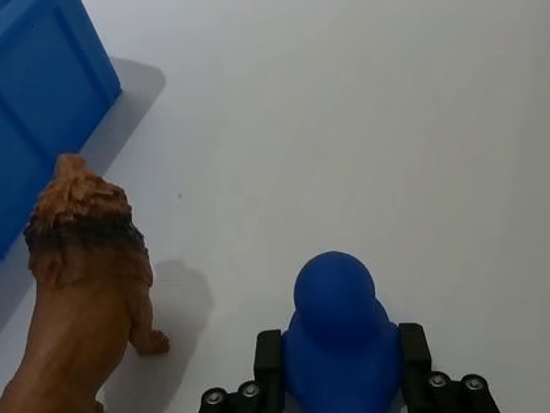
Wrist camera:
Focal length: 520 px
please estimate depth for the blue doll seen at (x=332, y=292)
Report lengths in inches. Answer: 5.9 inches
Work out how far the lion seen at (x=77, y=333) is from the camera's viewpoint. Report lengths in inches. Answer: 5.8 inches
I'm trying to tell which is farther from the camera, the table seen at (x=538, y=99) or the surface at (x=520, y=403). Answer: The table seen at (x=538, y=99)
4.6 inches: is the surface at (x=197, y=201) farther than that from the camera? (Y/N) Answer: Y
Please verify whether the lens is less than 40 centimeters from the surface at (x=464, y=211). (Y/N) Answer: Y
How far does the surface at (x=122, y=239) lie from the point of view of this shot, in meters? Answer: 0.156 meters
